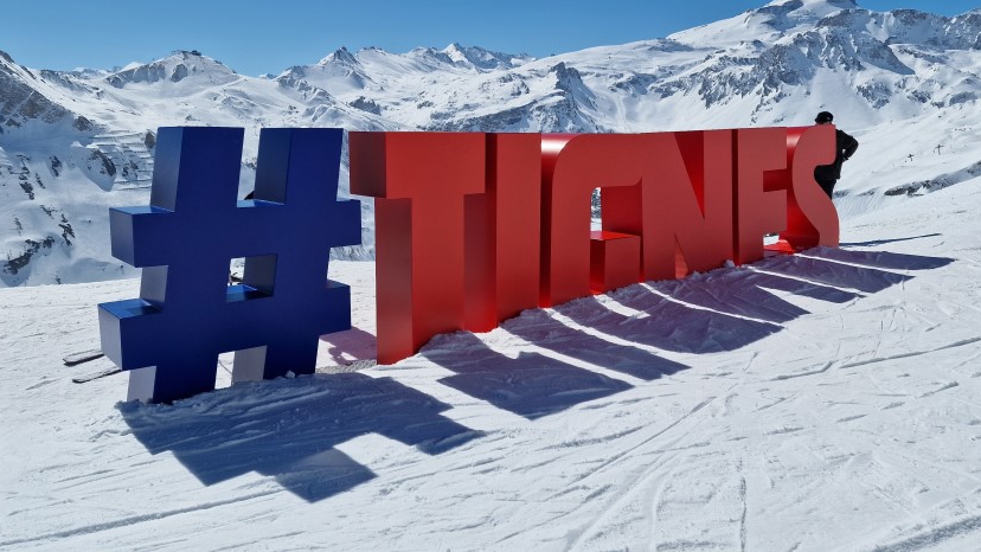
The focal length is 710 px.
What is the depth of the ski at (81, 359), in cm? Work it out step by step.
Opposite edges: (63, 363), (103, 352)
Physical size ≈ 36.8 cm
Size in pixels = sqrt((103 - 63)^2 + (363 - 352)^2) = 41 px
Depth = focal length * physical size / size in pixels = 710 * 36.8 / 41 = 637.3 cm
